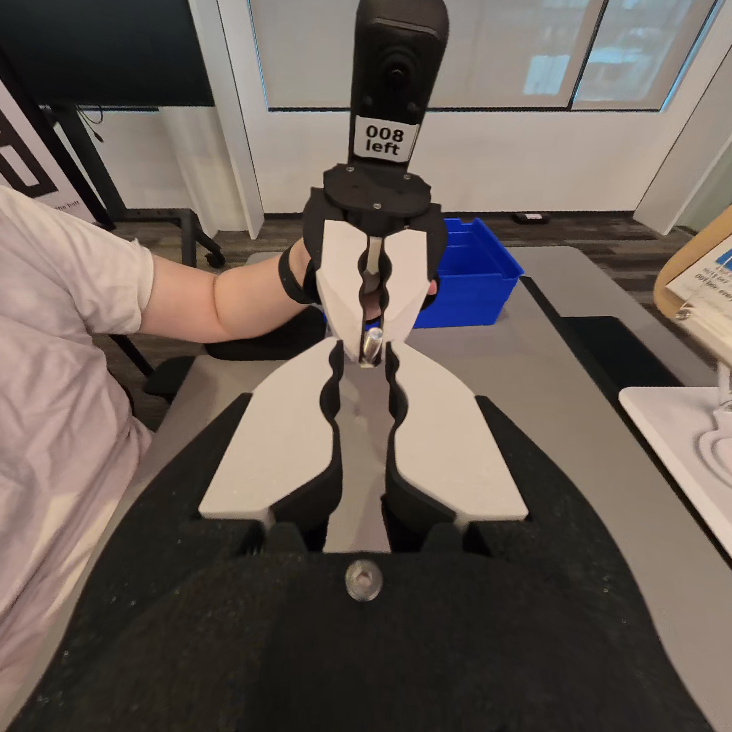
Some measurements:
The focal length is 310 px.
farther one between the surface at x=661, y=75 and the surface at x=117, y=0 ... surface at x=661, y=75
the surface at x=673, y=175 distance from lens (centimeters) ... 243.8
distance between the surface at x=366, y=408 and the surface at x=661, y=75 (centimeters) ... 347.2
